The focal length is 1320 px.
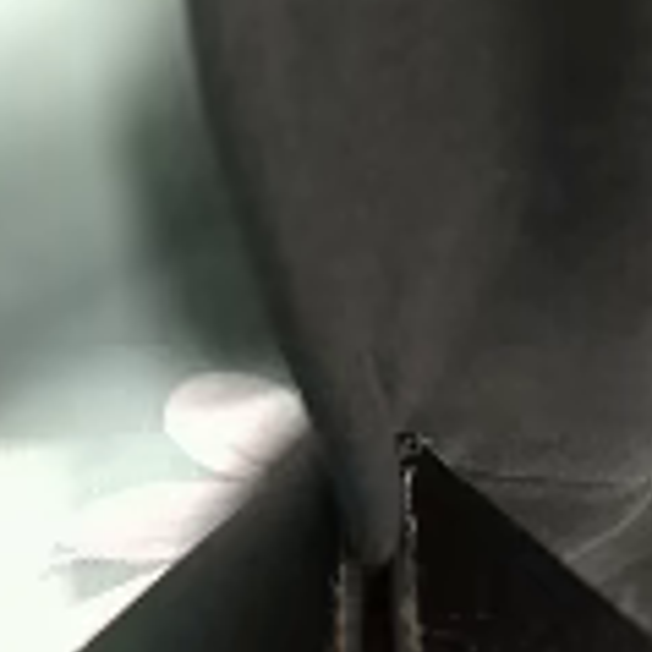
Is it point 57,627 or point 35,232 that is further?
point 57,627

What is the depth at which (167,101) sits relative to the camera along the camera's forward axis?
0.127 metres

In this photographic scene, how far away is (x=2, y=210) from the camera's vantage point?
12.5cm

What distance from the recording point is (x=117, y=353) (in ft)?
0.486

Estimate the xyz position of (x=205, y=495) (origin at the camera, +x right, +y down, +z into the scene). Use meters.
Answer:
(-0.016, 0.023, 0.178)

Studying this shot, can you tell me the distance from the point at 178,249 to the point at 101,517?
4.3 cm

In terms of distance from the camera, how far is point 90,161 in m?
0.127

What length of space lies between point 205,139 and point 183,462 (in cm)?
5.2

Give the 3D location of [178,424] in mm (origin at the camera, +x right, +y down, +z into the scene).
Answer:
(-18, 12, 164)

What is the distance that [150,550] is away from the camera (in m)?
0.180

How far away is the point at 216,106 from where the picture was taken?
0.427ft

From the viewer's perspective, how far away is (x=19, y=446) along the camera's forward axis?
149mm

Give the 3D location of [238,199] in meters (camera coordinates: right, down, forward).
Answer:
(-0.009, -0.014, 0.141)

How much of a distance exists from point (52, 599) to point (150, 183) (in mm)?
67

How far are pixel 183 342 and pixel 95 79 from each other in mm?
41

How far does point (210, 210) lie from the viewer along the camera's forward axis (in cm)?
14.1

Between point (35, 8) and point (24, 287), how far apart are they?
0.105 ft

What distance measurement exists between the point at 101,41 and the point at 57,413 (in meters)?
0.048

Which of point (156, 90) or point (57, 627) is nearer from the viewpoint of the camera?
point (156, 90)

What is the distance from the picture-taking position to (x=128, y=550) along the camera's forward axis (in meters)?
0.176
